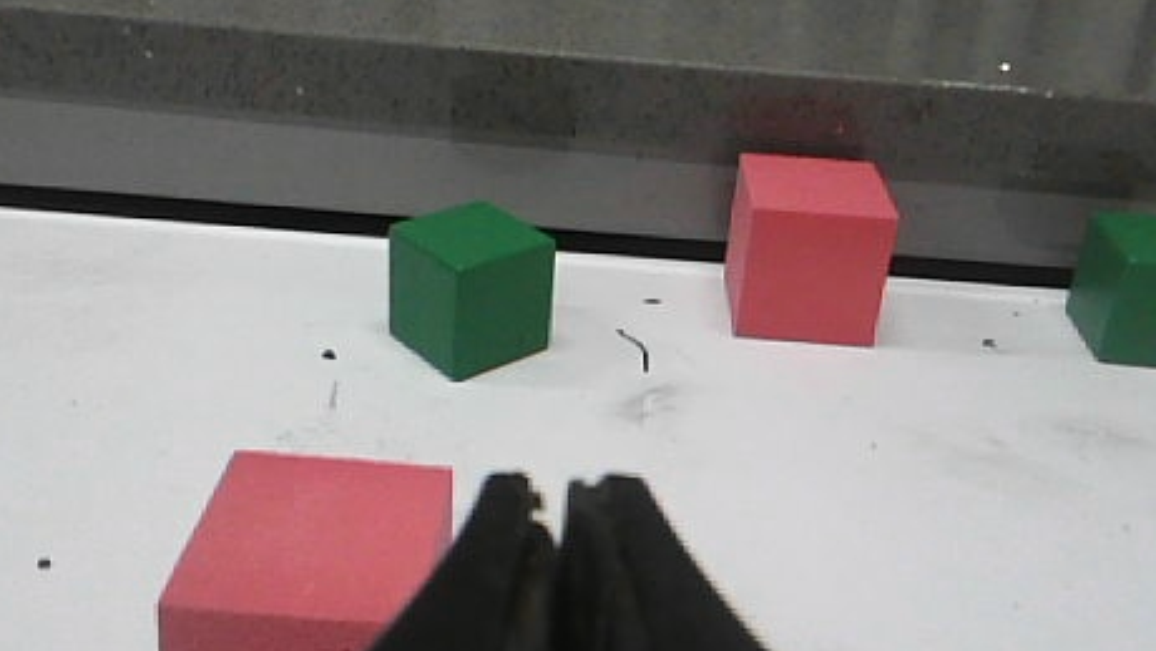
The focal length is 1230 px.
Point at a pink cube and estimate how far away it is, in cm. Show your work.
Pixel: (812, 219)
Opposite edges: (804, 341), (819, 160)
Apparent size = √((819 - 804)² + (341 - 160)²) = 182 px
True size ≈ 7.9 cm
Distance from the camera = focal length · true size / apparent size = 1230 · 7.9 / 182 = 53.4 cm
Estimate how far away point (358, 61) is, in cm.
54.9
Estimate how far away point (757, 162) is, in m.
0.537
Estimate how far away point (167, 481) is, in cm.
40.9
